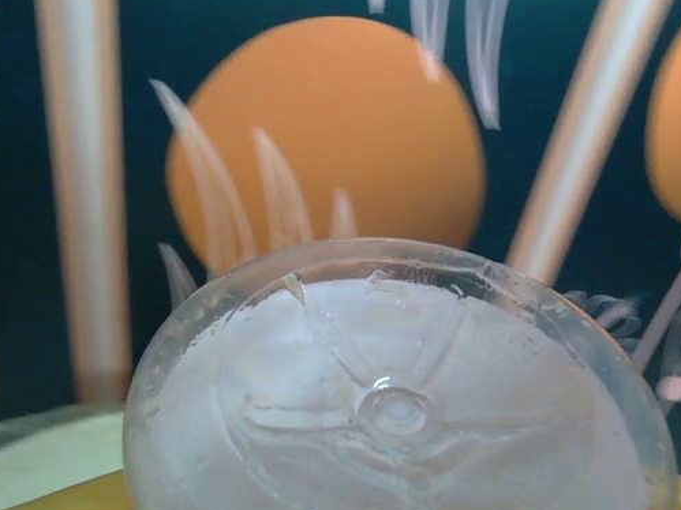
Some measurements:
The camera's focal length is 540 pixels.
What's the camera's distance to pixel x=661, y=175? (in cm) It's 42.1 centimeters away.
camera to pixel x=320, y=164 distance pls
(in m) 0.394 meters.
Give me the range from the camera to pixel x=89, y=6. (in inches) Around 13.2 inches.
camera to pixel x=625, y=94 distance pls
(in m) 0.388 meters.
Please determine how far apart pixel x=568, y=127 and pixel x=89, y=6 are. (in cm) 33.0 centimeters
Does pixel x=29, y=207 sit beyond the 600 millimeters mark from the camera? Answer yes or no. no
